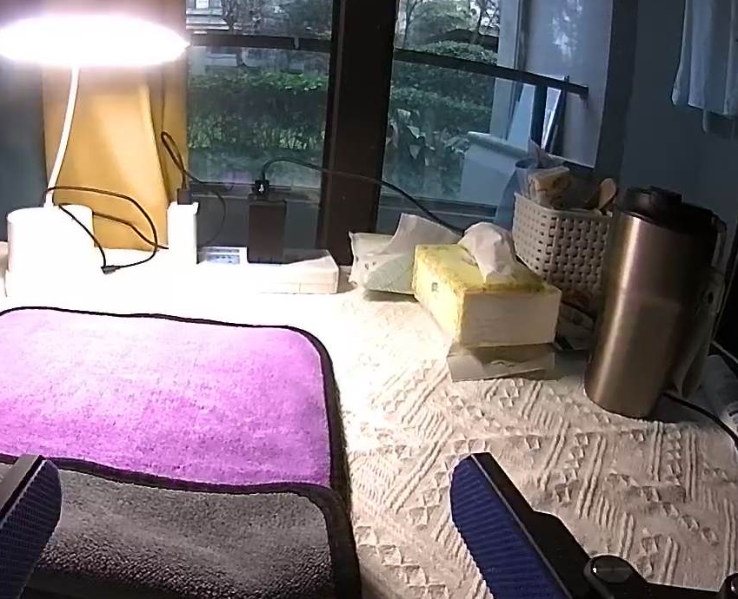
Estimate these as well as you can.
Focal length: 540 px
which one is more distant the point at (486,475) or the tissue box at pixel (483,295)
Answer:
The tissue box at pixel (483,295)
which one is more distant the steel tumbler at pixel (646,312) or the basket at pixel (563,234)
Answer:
The basket
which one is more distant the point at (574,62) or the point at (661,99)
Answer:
The point at (574,62)
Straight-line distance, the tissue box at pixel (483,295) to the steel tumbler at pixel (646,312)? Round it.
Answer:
13 centimeters
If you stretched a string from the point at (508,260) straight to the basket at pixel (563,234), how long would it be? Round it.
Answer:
15 centimeters
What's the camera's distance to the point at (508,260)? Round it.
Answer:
42 centimeters
